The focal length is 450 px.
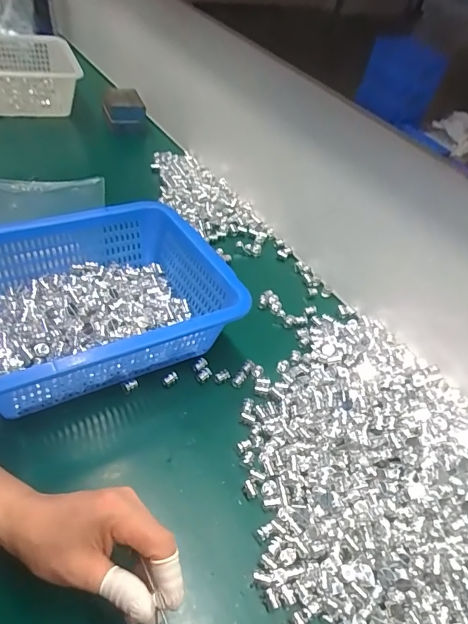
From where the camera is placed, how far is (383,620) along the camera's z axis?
333mm

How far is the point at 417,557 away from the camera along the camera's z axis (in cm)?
36.1

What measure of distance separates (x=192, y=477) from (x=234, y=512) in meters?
0.054

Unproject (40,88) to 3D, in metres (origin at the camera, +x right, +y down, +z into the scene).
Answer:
(-0.368, -0.413, 0.911)

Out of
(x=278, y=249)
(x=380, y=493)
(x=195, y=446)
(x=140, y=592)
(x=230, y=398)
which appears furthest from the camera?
(x=278, y=249)

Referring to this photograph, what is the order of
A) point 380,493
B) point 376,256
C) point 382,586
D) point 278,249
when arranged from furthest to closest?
point 278,249, point 376,256, point 380,493, point 382,586

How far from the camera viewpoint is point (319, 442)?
1.472 ft

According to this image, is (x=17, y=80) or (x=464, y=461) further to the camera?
(x=17, y=80)

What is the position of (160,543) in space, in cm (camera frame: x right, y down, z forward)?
(-4.9, 15.4, 27.3)

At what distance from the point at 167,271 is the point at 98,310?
12.4cm

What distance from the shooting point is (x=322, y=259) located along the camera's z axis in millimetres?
708

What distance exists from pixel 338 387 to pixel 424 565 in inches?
8.01

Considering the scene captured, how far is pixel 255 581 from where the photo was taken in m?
0.350

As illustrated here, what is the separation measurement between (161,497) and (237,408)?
13.2 centimetres

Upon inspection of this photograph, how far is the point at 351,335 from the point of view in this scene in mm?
578

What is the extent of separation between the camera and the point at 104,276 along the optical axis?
563 millimetres

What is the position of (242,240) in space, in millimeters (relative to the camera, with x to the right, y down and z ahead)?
(11, -107, 745)

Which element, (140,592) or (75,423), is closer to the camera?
(140,592)

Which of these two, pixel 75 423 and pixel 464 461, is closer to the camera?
pixel 464 461

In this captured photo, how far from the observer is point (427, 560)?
1.178ft

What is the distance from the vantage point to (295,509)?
398 millimetres

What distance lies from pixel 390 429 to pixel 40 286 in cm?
41.7

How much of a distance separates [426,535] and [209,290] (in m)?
0.341
